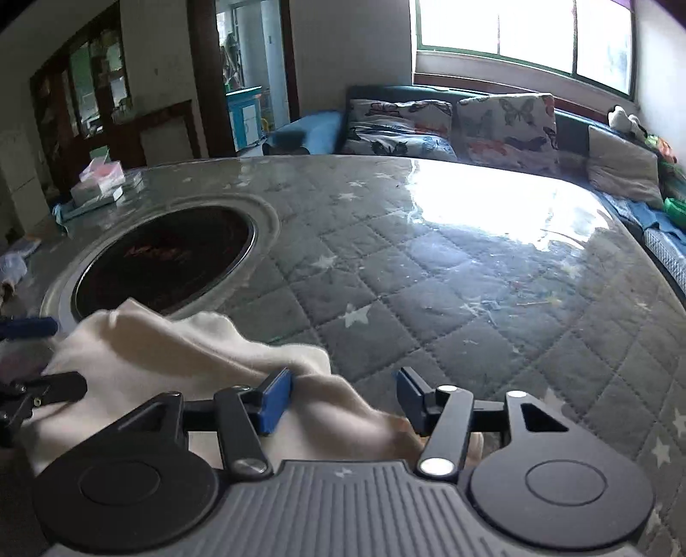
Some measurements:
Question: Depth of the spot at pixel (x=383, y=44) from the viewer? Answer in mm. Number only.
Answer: 1526

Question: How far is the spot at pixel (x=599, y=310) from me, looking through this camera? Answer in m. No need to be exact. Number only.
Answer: 0.21

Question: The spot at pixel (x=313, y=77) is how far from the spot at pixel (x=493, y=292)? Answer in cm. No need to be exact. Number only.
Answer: 214

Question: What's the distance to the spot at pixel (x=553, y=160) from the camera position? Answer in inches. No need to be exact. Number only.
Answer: 57

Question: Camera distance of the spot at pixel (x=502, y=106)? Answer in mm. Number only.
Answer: 1405

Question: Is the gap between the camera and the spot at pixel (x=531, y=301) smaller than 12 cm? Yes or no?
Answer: No

